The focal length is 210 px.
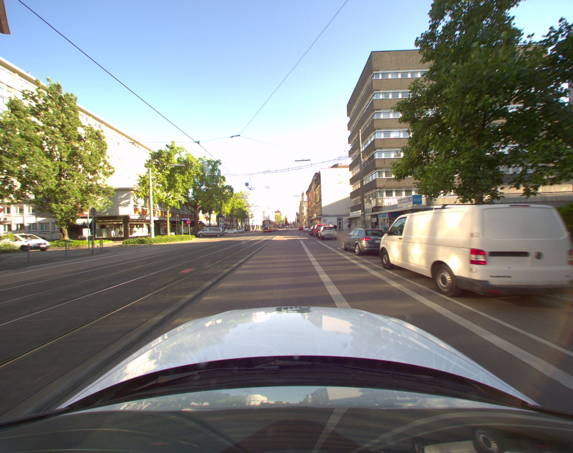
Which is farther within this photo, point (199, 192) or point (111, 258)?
point (199, 192)

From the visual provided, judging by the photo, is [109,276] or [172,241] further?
[172,241]

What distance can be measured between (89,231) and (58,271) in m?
25.5

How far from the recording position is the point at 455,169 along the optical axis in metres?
8.84

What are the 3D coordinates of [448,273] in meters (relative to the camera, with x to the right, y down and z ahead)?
(3.33, 1.00, 4.52)

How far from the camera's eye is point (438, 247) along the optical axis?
4811 mm

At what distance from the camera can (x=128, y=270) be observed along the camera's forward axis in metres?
7.75

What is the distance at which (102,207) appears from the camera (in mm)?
28712

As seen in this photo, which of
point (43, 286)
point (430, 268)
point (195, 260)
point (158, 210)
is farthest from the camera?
point (158, 210)

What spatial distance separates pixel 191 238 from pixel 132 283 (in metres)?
29.0

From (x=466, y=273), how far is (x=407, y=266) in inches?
83.7

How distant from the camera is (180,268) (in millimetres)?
7812

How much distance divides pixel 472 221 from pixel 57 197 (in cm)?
3863

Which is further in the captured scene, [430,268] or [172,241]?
[172,241]

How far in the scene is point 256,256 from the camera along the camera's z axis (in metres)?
10.9

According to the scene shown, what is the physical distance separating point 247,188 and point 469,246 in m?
19.0

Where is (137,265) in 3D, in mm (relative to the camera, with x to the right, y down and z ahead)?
(-6330, 1641, 8874)

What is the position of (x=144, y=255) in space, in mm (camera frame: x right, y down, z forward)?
(-9304, 1892, 13681)

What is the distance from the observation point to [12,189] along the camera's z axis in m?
24.7

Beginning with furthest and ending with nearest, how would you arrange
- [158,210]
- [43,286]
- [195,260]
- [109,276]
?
[158,210] > [195,260] > [109,276] > [43,286]

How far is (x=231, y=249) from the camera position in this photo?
14725 mm

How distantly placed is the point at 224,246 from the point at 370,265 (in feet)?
39.1

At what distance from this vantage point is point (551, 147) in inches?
315
